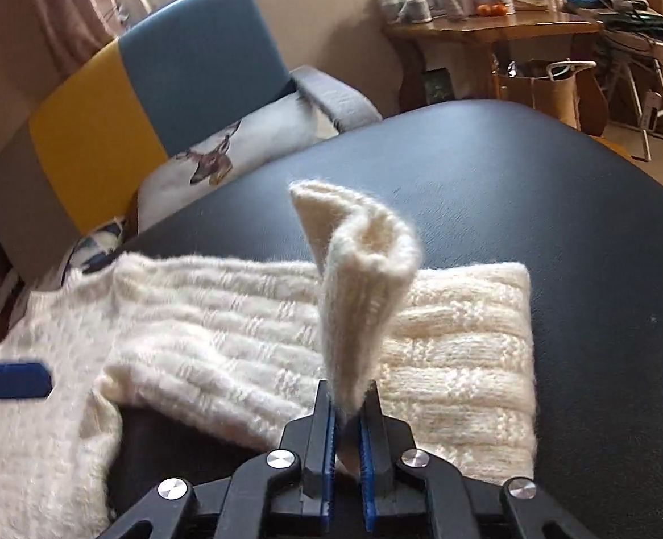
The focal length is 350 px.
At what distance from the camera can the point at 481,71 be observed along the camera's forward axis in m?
0.709

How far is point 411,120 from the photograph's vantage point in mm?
396

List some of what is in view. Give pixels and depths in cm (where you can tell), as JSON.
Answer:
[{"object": "bench", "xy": [638, 297], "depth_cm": 15.0}, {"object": "sleeve", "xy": [331, 348]}]

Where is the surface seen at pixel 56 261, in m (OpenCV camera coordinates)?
(-0.854, -0.044, 0.838)

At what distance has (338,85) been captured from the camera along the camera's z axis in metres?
0.625

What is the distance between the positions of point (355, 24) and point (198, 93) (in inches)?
23.53

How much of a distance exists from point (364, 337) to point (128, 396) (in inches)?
7.73

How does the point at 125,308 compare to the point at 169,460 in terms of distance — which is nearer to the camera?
the point at 169,460

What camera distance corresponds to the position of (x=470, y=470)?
103 millimetres

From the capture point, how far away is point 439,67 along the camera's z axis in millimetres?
1042

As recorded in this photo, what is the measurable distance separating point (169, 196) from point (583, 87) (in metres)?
1.151

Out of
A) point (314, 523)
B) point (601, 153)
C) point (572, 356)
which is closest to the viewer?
point (314, 523)

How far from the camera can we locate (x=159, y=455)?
182 millimetres

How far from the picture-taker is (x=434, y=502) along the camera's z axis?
60 mm

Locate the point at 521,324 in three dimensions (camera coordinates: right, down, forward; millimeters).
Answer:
(89, 25, 145)

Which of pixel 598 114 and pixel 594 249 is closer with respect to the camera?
pixel 594 249

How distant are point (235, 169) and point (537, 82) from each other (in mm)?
769

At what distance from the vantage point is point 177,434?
0.188 meters
